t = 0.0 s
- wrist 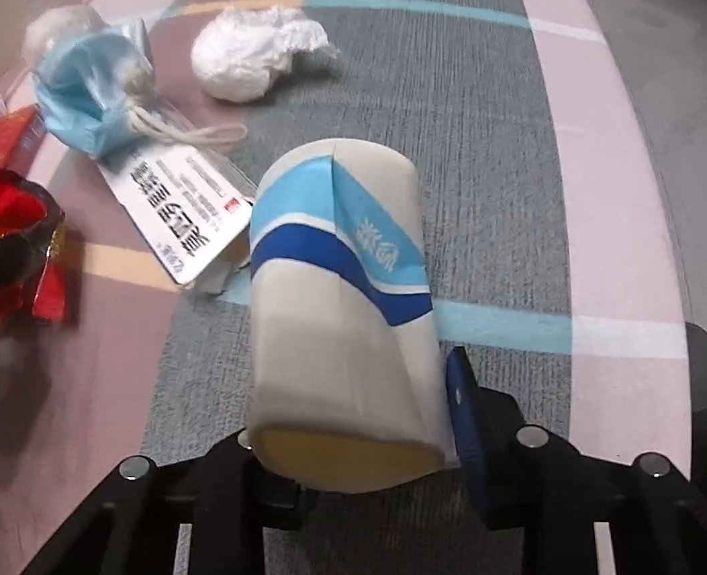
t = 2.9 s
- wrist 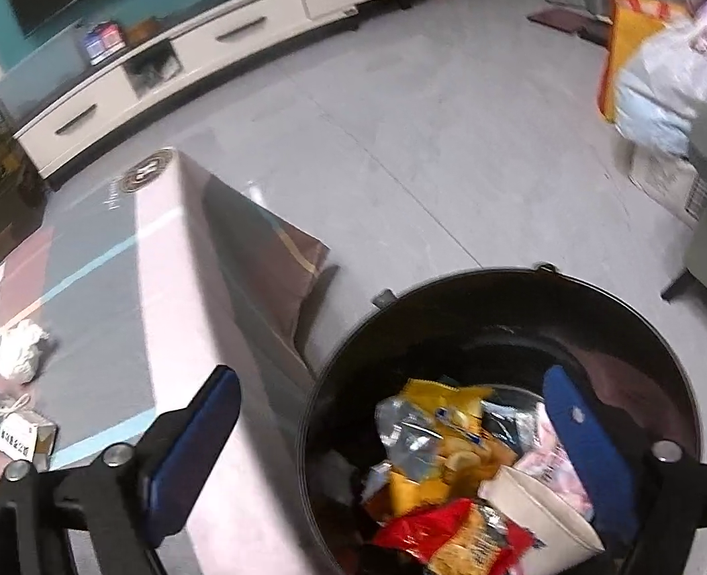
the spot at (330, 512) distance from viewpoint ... 0.209m
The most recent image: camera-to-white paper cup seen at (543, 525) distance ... 0.202m
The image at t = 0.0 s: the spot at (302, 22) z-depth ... 0.175m
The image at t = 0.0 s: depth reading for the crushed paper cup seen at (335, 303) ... 0.076m
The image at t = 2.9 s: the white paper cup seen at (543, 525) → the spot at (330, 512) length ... 0.128m
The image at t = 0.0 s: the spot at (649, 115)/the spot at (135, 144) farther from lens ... the spot at (649, 115)
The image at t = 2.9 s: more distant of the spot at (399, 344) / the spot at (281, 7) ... the spot at (281, 7)
